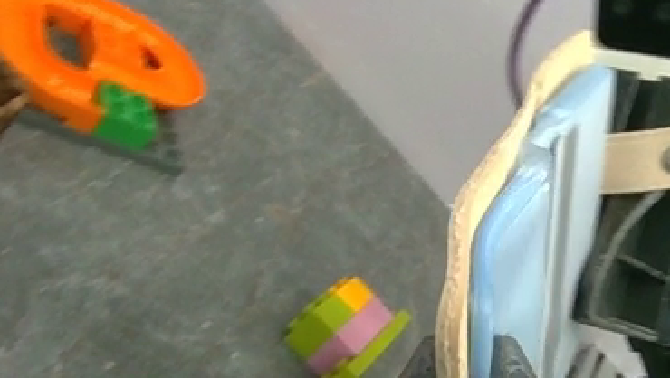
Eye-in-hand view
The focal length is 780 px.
Q1. Tell me: the point at 524,134 or the point at 509,259, which is nearer the camera?
A1. The point at 509,259

Q2. Tell me: the point at 558,270 or the point at 87,261, which is nearer the camera?
A2. The point at 558,270

Q3. Tell me: the point at 84,311 or the point at 620,311, which is nearer the camera?
A3. The point at 620,311

Q4. How far from the camera would you say the point at 386,67 is? I need it in cm.
A4. ~84.2cm

